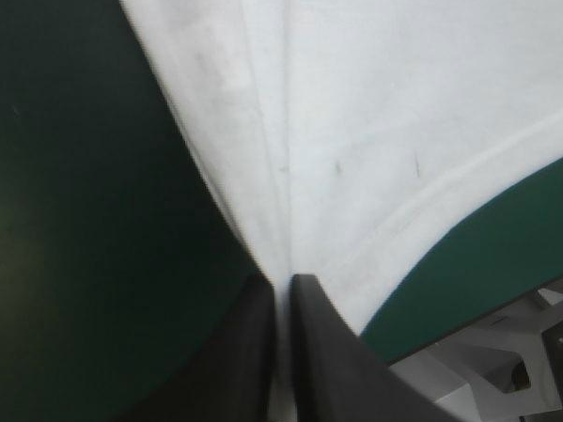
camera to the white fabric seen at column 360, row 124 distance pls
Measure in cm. 20.1 cm
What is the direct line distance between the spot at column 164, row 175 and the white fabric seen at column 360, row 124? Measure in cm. 8.6 cm
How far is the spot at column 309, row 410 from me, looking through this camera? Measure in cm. 7.9 cm
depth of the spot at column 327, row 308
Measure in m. 0.098 m
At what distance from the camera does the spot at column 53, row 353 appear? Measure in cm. 19.3 cm
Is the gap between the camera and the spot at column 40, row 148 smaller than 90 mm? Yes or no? no
